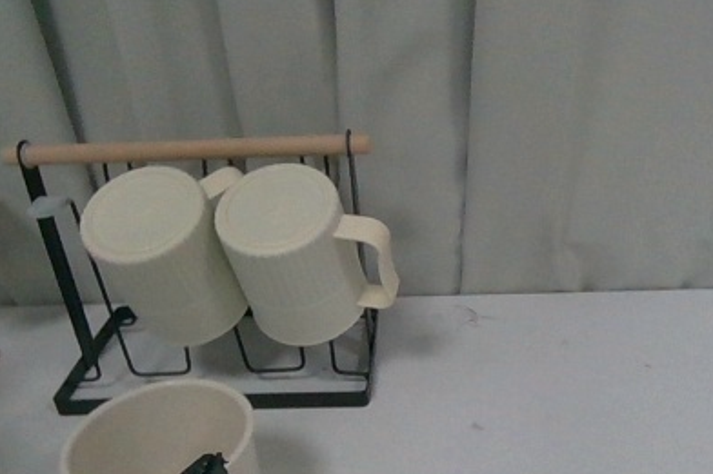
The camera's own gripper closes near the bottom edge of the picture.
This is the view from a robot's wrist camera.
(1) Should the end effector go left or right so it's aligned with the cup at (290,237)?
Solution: left
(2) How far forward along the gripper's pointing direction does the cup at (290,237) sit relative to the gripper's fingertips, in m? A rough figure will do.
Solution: ~0.30 m
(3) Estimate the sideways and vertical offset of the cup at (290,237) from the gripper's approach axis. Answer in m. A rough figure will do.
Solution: left: 0.09 m, down: 0.11 m
